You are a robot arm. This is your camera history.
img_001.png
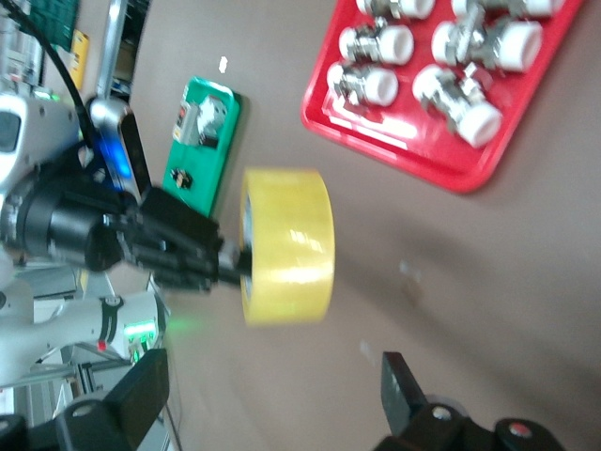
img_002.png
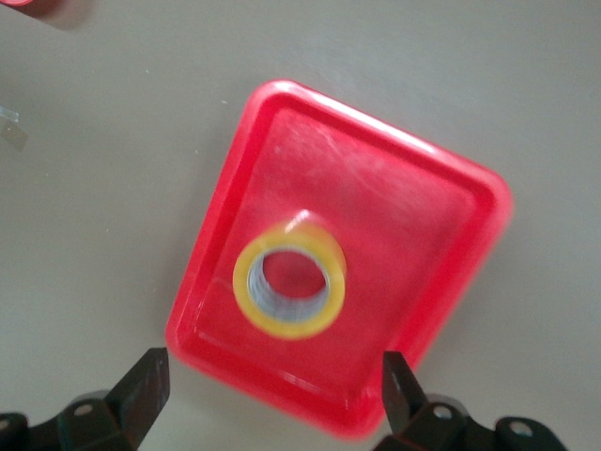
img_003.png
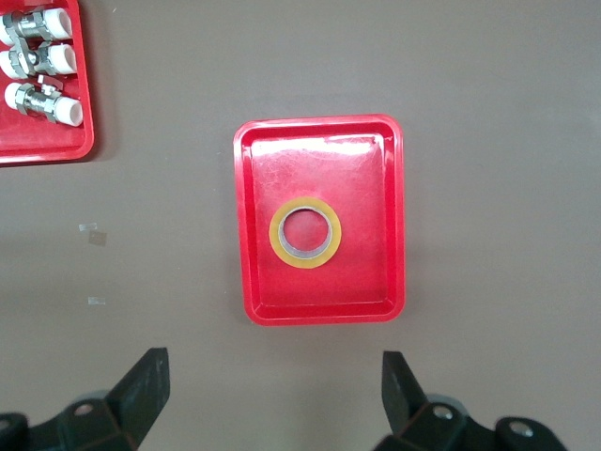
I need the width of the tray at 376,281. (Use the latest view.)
Probably around 26.3 cm.
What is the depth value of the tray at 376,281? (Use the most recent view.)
61.7 cm or so.
